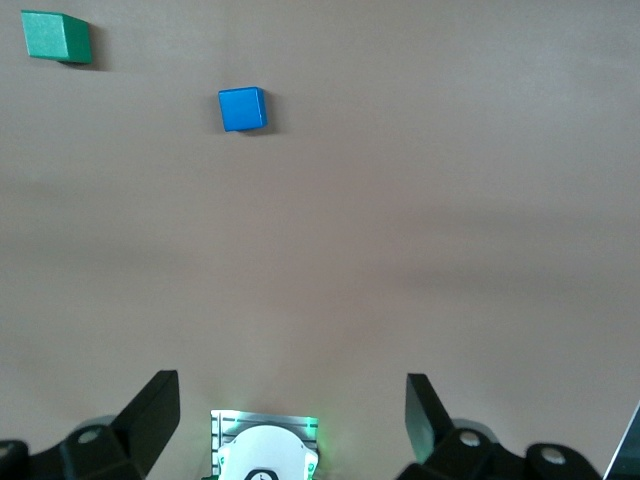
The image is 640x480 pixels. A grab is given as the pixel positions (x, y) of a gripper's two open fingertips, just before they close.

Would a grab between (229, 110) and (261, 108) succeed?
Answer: No

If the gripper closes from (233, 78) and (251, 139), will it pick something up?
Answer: Yes

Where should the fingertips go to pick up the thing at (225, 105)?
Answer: [[218, 112], [272, 106]]

